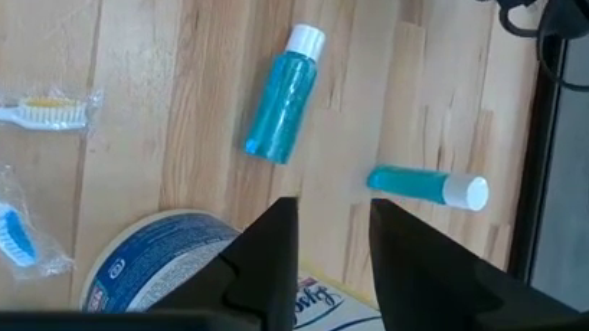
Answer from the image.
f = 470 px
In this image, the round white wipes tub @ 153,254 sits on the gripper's left.
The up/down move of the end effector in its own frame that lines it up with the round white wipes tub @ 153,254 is 7.6 cm down.
